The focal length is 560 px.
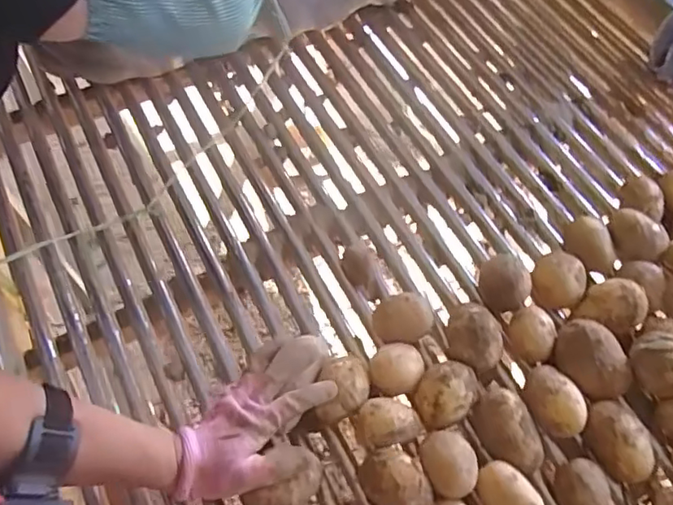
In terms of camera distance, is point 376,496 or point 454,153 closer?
point 376,496

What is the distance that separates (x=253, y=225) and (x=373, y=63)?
0.32 meters

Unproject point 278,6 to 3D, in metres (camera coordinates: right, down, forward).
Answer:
(-0.074, -0.316, 0.717)

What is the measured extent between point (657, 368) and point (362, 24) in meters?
0.64

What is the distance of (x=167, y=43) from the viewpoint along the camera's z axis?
1.435 ft

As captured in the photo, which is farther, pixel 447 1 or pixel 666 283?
pixel 447 1

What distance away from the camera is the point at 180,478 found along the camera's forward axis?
46.3 cm

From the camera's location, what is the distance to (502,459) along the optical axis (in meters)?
0.52

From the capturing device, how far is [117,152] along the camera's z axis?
0.73 m

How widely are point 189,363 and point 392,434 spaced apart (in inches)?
8.69

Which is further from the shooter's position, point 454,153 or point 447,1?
point 447,1

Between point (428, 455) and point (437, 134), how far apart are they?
427 millimetres

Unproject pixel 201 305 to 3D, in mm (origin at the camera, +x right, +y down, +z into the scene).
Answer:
(-152, 60, 643)

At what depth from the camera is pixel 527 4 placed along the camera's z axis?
2.948 feet

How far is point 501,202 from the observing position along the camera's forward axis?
0.71 m

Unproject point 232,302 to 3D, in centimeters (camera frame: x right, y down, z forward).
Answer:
(-11.7, 5.5, 63.5)

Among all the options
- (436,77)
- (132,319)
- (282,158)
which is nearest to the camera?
(132,319)

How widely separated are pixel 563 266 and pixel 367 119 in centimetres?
32.6

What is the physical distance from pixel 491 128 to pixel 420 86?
0.12 metres

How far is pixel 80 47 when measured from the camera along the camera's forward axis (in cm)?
66.2

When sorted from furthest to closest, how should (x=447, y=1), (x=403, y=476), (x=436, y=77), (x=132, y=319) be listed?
(x=447, y=1) > (x=436, y=77) > (x=132, y=319) > (x=403, y=476)

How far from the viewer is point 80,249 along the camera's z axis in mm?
629

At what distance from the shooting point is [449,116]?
2.536ft
